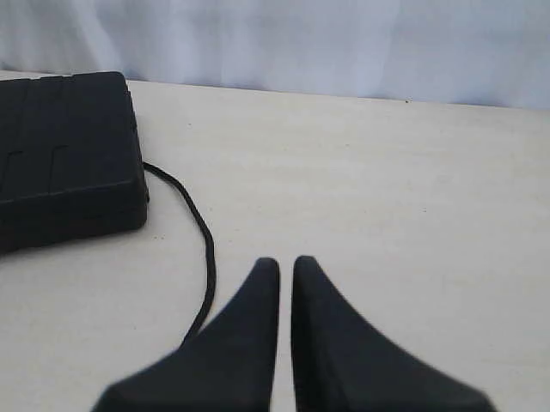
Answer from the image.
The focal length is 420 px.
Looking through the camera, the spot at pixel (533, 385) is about 30 cm away.
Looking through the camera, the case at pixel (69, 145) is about 41 cm away.
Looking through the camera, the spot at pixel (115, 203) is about 37 cm away.
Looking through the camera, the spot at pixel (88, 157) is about 40 cm away.
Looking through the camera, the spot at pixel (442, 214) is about 45 cm away.
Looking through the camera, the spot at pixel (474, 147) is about 58 cm away.
